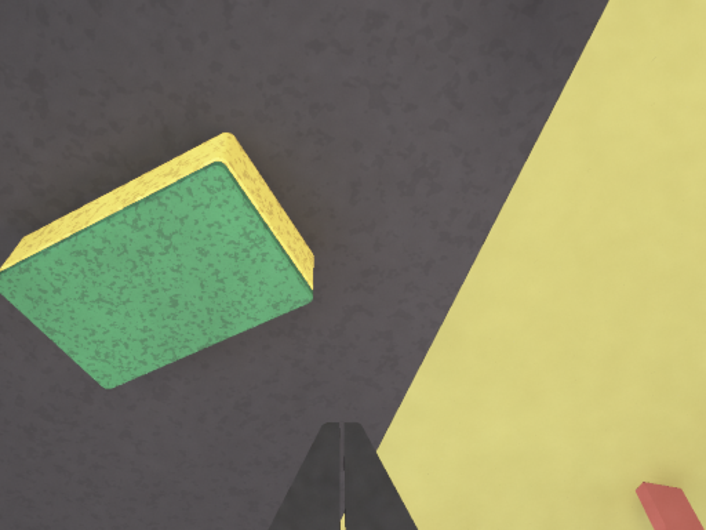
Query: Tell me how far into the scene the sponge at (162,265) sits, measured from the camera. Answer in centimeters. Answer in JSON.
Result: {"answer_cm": 24.4}
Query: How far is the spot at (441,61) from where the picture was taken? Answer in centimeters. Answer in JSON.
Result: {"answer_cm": 23.6}
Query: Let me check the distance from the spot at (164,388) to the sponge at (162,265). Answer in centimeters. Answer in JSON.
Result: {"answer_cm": 11.3}
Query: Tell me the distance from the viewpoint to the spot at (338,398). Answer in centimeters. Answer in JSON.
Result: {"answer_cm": 34.1}
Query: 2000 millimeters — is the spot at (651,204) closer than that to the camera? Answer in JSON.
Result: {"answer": true}
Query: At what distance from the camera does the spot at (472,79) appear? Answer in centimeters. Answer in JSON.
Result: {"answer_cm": 24.1}
